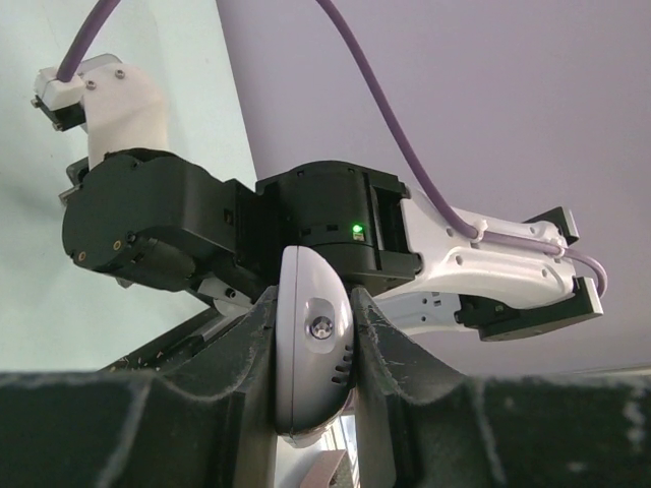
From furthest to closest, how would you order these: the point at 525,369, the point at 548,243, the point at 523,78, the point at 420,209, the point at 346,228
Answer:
the point at 525,369 → the point at 523,78 → the point at 548,243 → the point at 420,209 → the point at 346,228

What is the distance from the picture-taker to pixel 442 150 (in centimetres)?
80.0

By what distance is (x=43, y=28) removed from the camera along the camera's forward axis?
39.7 centimetres

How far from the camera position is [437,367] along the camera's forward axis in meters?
0.083

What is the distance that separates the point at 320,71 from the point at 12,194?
0.616m

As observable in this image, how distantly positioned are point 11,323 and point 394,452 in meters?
0.351

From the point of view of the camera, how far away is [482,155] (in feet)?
2.576

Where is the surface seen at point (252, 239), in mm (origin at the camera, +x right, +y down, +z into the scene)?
(-39, -2, 236)

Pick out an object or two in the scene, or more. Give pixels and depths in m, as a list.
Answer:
- remote control (312,356): 0.103 m

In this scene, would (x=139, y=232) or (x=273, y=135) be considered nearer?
(x=139, y=232)

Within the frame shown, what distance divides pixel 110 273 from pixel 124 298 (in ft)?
0.858

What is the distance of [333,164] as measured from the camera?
0.241 metres

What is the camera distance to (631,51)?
70.9 cm

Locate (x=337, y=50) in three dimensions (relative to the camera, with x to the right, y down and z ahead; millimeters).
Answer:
(22, -362, 815)

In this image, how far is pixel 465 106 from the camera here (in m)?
0.780

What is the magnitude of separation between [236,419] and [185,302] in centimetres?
50.1

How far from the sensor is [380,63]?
0.801 metres

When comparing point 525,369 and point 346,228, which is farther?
point 525,369
